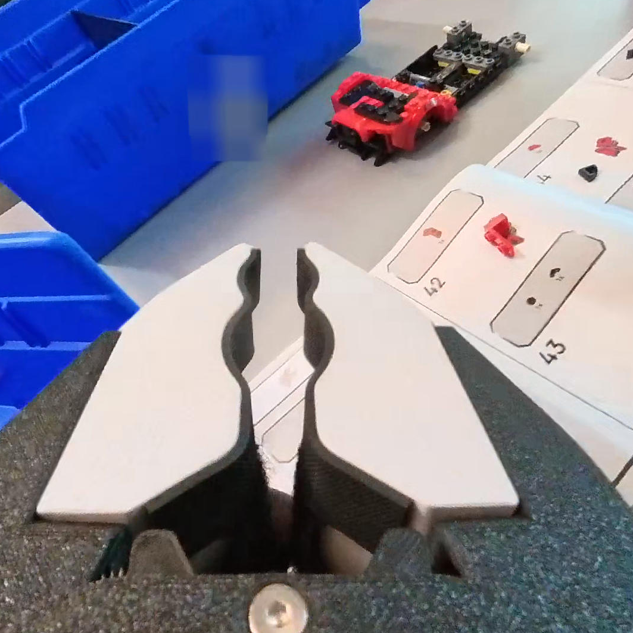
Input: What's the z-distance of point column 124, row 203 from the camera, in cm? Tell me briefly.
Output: From where the picture was taken, point column 124, row 203 is about 28.4 cm away.
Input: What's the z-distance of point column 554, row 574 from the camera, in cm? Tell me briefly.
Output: From where the picture was taken, point column 554, row 574 is about 6.1 cm away.
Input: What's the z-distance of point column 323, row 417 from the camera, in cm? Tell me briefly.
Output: From where the picture was taken, point column 323, row 417 is about 7.8 cm away.
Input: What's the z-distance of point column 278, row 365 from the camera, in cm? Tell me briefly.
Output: From where the picture was taken, point column 278, row 365 is about 21.5 cm away.
